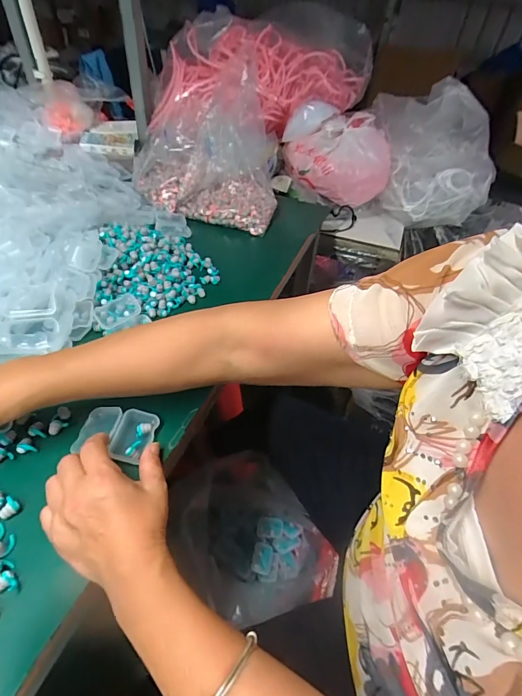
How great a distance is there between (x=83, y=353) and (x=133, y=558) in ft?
0.57

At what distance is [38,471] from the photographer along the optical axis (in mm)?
345

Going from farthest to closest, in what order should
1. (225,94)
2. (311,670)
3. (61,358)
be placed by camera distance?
(225,94) > (311,670) > (61,358)

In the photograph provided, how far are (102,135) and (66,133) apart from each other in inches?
3.06

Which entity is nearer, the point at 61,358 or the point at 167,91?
the point at 61,358

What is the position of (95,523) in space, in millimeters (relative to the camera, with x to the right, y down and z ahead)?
(-125, 133, 281)

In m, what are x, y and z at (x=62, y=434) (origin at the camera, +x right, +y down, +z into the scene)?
(-0.203, 0.088, 0.378)

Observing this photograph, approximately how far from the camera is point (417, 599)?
0.24m

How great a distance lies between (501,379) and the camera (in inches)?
8.64

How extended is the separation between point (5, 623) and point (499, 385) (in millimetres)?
373

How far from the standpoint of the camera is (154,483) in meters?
0.32

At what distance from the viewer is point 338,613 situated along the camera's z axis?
0.45 metres

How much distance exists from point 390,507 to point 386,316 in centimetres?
15.6

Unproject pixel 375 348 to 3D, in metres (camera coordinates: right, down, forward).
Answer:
(0.086, 0.001, 0.279)

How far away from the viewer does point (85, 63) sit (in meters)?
1.65

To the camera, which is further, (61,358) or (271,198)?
(271,198)

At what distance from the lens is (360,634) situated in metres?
0.35

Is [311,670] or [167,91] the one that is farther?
[167,91]

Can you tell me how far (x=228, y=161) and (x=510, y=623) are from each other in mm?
791

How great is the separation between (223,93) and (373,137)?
35.9 centimetres

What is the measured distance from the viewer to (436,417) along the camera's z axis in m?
0.27

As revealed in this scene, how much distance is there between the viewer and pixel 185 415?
401 millimetres

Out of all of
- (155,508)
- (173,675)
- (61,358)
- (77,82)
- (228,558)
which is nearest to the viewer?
(173,675)
